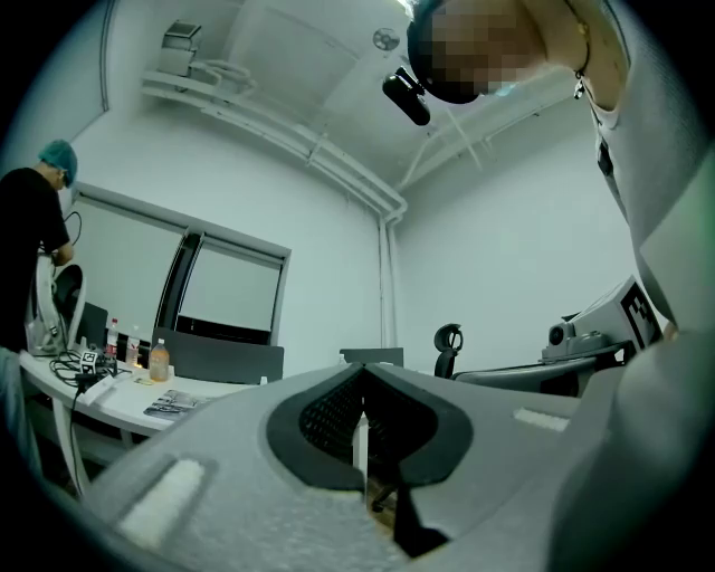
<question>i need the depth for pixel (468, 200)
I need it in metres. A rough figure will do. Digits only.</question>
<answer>1.7</answer>
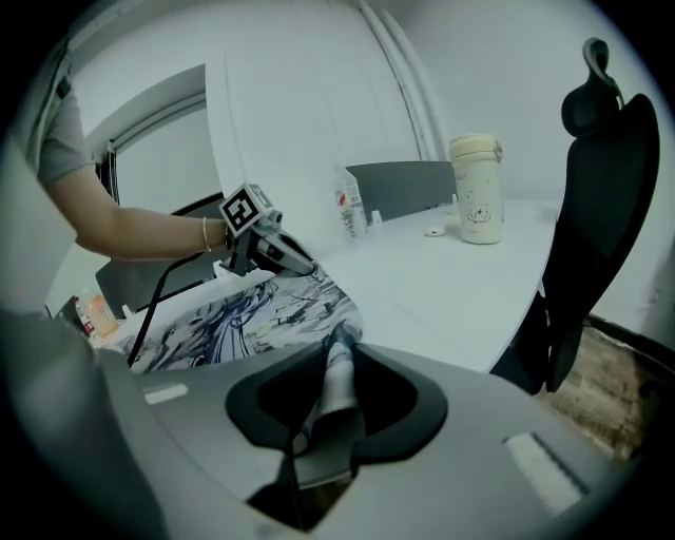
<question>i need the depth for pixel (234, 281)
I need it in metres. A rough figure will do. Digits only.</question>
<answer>0.4</answer>
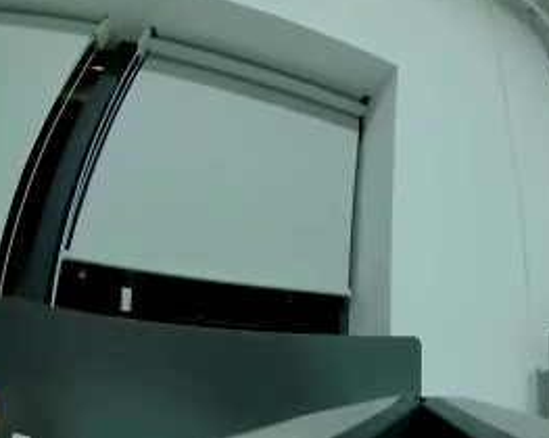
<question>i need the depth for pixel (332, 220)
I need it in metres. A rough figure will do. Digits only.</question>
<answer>0.9</answer>
